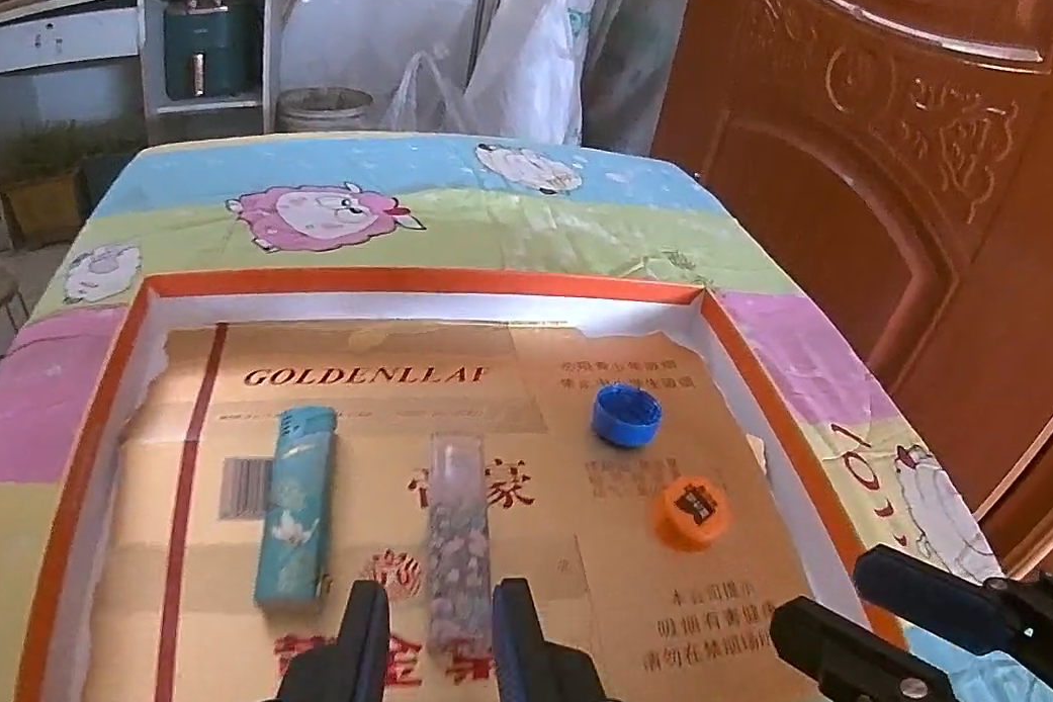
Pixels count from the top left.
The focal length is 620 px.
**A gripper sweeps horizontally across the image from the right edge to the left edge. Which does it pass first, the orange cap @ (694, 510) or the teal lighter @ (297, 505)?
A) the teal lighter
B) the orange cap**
B)

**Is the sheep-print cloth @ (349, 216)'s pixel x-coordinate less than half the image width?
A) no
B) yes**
B)

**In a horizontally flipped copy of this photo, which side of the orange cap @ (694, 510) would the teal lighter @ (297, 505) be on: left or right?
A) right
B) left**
A)

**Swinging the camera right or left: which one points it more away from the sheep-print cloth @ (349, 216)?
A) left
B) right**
B)

